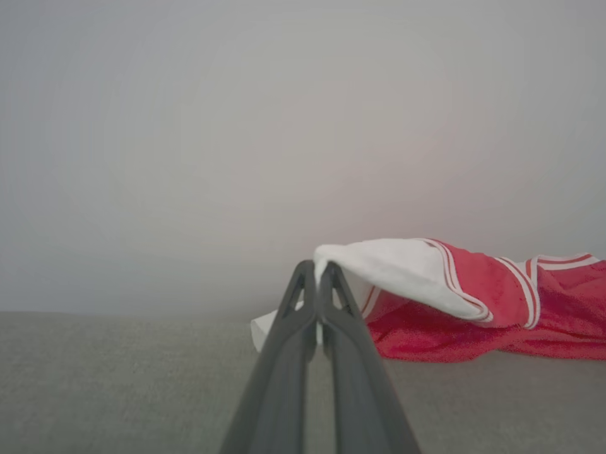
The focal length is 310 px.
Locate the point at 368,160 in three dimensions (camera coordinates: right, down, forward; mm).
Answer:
(68, -69, 315)

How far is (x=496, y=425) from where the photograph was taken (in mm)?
189

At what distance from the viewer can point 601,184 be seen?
331 mm

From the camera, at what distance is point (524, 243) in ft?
1.094

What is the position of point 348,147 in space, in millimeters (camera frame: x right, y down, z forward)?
(47, -81, 312)

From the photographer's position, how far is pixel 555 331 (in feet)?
0.762

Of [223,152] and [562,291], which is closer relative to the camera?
[562,291]

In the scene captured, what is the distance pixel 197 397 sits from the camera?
0.624ft

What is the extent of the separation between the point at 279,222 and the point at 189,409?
0.185 metres

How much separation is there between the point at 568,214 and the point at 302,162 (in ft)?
1.020

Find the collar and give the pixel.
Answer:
[565,260]

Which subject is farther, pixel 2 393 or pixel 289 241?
pixel 289 241

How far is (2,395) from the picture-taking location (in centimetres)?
17.8

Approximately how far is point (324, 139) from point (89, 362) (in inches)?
10.24

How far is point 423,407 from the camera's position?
197 mm

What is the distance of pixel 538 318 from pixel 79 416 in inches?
12.25

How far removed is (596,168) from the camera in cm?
32.9
